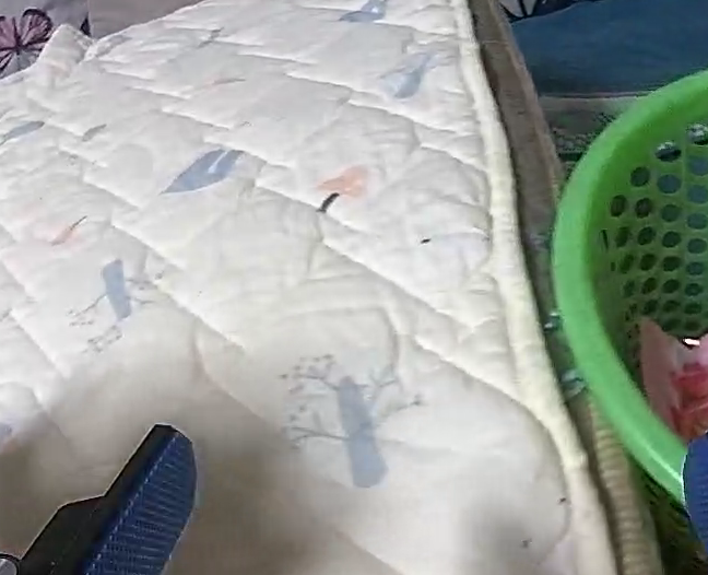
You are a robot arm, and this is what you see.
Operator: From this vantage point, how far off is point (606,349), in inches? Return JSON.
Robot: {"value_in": 8.5}
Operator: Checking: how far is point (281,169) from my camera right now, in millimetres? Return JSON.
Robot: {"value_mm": 361}
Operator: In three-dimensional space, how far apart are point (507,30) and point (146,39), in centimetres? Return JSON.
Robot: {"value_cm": 34.8}
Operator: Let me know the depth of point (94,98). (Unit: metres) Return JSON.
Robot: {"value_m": 0.528}
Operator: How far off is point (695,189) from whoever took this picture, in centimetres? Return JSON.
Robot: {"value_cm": 32.5}
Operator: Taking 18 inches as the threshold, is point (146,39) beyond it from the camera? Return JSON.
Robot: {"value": true}
